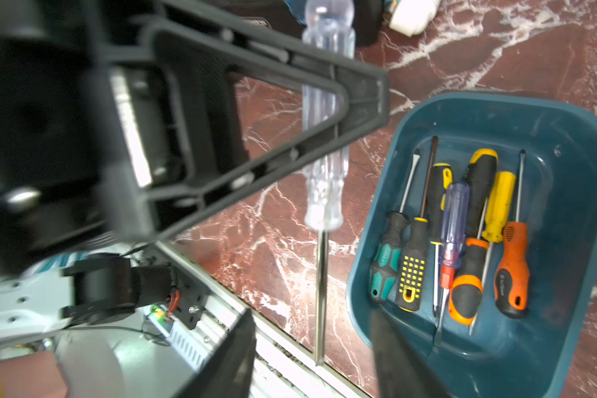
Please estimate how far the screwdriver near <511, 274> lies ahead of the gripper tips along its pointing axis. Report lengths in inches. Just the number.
3.8
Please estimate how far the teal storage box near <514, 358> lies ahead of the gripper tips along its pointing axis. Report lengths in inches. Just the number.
2.5
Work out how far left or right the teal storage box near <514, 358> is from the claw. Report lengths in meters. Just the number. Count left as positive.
-0.187
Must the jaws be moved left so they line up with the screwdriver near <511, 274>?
no
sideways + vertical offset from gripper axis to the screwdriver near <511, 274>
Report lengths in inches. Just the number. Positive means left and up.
[-7.3, -2.7]
